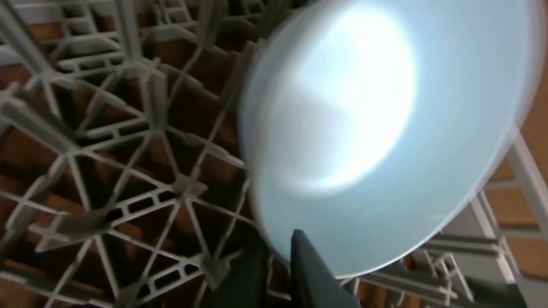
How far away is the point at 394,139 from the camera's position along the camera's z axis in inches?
5.90

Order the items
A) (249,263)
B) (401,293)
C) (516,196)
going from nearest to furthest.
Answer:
(249,263), (516,196), (401,293)

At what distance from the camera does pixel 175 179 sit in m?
0.192

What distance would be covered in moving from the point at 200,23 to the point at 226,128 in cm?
7.8

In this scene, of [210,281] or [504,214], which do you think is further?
[504,214]

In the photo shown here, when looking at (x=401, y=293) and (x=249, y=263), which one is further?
(x=401, y=293)

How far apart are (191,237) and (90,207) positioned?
0.210ft

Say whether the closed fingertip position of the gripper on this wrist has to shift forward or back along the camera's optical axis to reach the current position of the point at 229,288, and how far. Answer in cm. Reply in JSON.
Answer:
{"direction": "back", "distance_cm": 3.6}

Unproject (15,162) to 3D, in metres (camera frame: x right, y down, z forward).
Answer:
(-0.153, 0.006, 0.165)

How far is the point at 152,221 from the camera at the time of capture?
0.182 m

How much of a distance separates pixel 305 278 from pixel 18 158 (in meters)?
0.192

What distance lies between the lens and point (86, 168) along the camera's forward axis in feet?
0.576

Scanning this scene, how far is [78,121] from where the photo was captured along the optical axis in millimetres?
179

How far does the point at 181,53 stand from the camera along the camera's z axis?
216 millimetres

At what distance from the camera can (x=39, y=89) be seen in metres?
0.174

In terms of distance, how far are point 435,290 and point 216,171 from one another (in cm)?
15.8

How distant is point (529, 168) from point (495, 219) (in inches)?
2.05

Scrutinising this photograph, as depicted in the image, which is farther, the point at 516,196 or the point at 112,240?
the point at 516,196

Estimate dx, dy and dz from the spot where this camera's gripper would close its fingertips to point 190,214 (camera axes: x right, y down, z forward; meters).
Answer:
(-0.054, 0.007, 0.092)

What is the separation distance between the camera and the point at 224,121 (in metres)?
0.213

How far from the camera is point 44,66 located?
6.63 inches

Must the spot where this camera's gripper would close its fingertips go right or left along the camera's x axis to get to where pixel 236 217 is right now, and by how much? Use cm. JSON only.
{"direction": "left", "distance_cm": 2.4}

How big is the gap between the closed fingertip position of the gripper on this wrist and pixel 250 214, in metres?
0.109

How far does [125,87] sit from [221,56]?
0.249 feet

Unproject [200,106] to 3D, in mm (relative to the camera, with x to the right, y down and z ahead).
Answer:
(-53, -35, 210)

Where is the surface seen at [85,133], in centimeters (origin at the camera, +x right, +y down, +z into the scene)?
(-11.7, -1.2, 17.4)

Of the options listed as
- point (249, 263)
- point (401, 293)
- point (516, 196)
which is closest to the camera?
point (249, 263)
